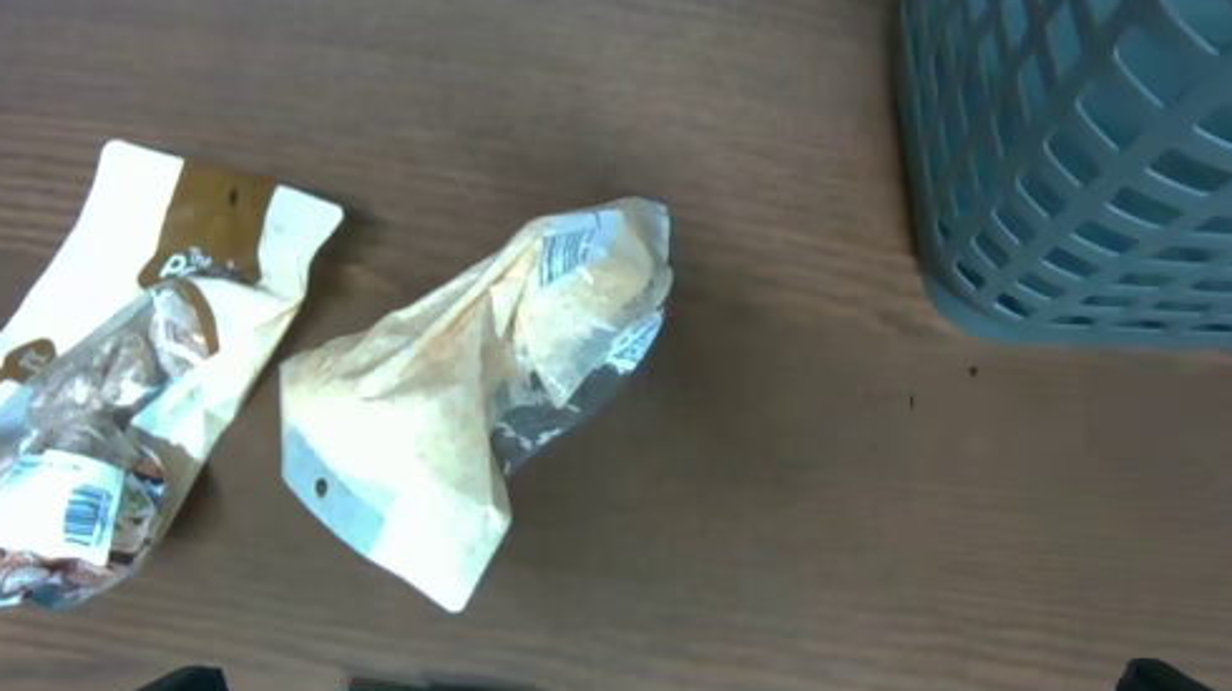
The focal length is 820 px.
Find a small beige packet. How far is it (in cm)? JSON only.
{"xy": [423, 403], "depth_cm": 31.5}
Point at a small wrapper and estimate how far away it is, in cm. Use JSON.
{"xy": [31, 488], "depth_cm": 29.6}
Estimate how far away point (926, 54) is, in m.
0.39
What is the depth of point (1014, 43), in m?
0.30
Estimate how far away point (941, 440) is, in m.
0.40
